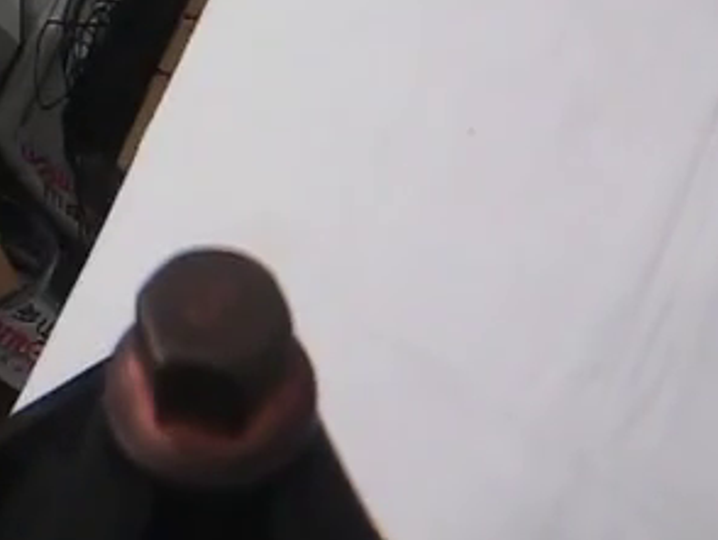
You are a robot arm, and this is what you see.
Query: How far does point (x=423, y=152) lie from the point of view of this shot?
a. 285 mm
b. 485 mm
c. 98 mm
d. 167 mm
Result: b
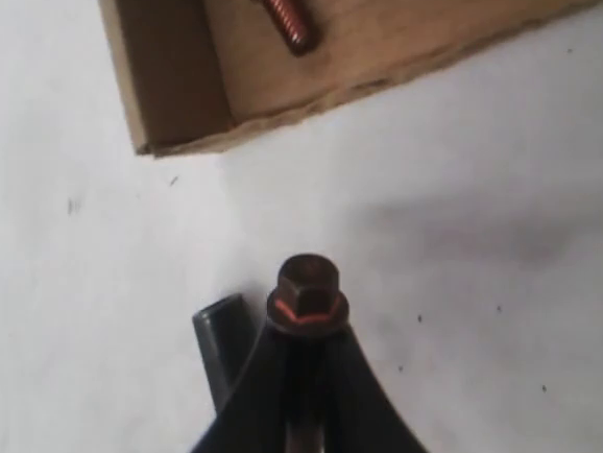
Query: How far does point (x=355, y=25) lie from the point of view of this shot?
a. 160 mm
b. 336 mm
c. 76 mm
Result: a
